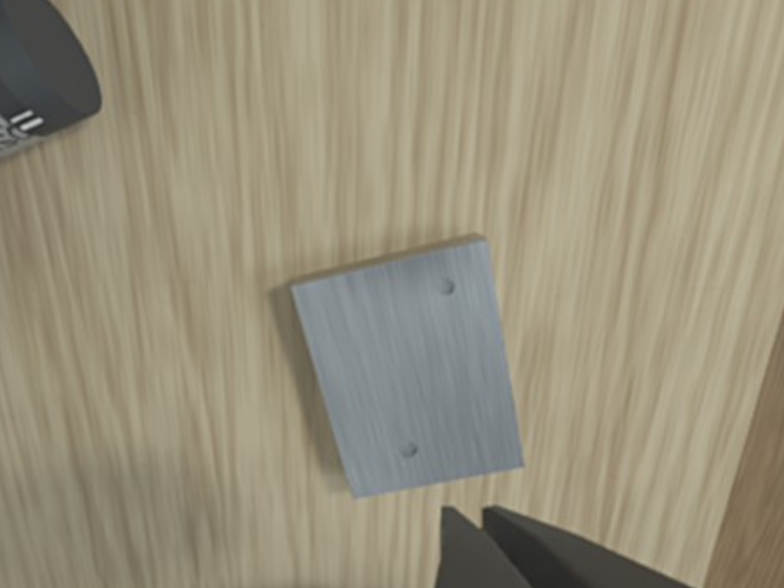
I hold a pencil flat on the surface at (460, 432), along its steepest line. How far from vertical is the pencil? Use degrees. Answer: 90
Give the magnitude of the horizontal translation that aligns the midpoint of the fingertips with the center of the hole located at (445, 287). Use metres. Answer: 0.024
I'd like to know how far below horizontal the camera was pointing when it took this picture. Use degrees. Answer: 76
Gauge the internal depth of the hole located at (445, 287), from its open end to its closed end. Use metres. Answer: 0.004
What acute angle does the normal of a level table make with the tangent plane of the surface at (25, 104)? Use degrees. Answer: 43
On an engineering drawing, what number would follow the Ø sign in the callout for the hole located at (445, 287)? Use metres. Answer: 0.008
